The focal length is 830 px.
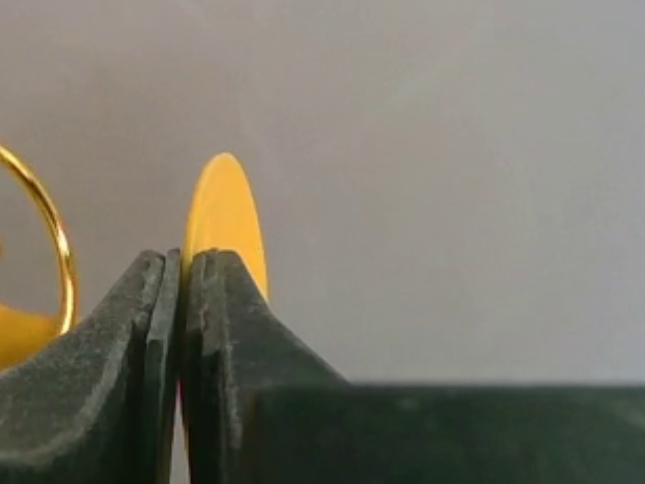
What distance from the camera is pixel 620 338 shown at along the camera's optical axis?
0.25 metres

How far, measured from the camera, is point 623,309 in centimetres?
24.5

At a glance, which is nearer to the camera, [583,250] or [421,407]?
[421,407]

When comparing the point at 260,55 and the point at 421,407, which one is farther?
the point at 260,55

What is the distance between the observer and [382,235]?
0.26m

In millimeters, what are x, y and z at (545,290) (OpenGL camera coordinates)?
(64, -13, -250)

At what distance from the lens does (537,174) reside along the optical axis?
0.773ft

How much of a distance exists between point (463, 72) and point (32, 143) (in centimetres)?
15.9

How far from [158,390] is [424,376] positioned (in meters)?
0.19

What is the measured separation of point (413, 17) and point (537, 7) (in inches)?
1.28

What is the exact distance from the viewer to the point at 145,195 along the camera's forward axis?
285mm

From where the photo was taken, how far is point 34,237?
31.2 centimetres

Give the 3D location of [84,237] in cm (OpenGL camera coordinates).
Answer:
(-8.9, 0.2, -30.3)

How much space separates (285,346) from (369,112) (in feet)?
0.51

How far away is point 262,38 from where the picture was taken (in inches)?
9.65

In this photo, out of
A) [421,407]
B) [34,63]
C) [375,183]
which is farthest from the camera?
[34,63]

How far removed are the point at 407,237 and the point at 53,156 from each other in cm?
13.2

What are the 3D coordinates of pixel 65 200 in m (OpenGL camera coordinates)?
(-0.095, 0.015, -0.298)

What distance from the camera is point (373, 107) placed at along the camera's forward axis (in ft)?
0.80

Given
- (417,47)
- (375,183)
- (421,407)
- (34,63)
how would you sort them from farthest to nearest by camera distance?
(34,63) → (375,183) → (417,47) → (421,407)

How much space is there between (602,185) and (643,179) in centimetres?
1.0

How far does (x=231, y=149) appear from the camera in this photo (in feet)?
0.87

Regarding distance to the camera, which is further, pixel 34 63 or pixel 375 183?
pixel 34 63
